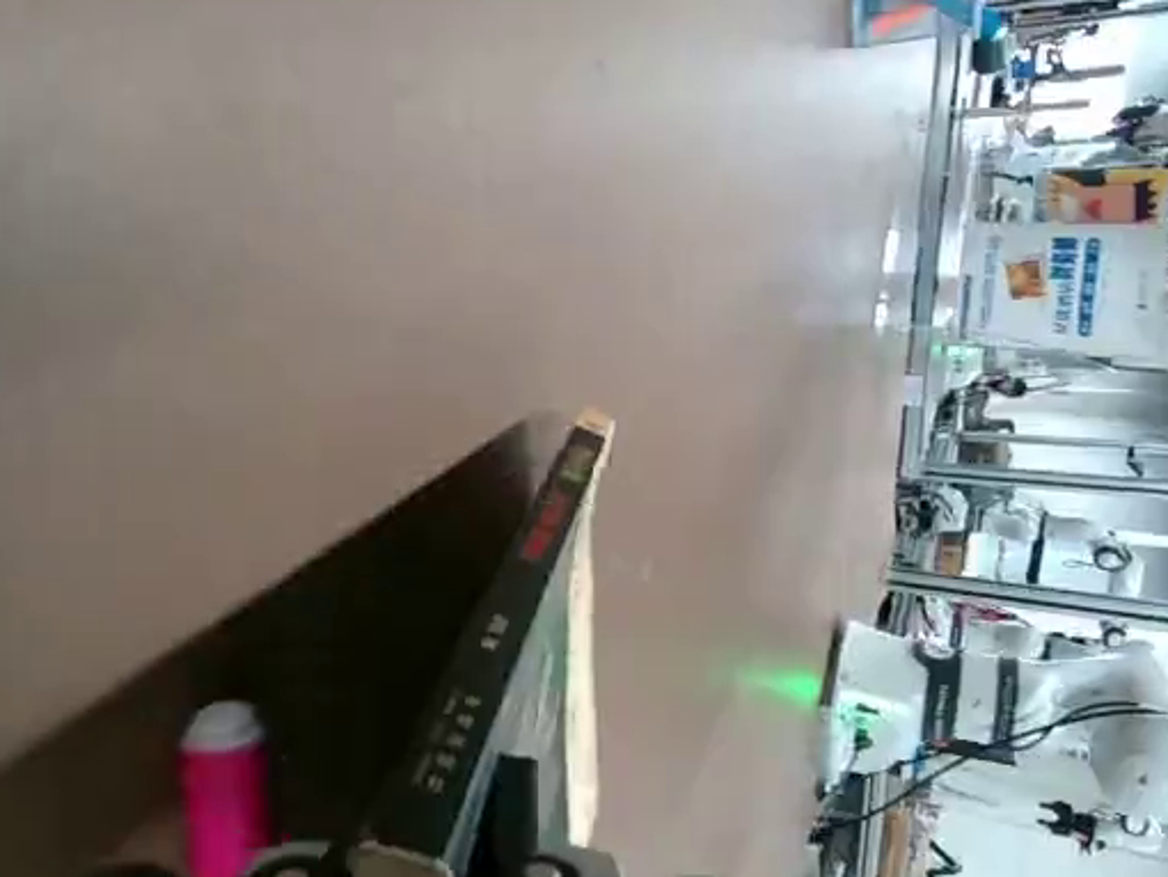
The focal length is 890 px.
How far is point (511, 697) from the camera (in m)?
0.15
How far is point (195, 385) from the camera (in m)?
0.17
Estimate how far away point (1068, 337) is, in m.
1.13
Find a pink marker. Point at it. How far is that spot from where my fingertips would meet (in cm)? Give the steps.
Where the fingertips would meet: pixel (458, 805), depth ≈ 15.6 cm
Pink marker: pixel (223, 754), depth ≈ 17.7 cm
Ahead = object depth - fingertip depth = 17.7 - 15.6 = 2.1 cm
Right of the fingertips ≈ -4.8 cm
Down from the fingertips ≈ -0.3 cm
Distance = sqrt(ahead^2 + right^2 + down^2) = sqrt(2.1^2 + (-4.8)^2 + (-0.3)^2) = 5.2 cm
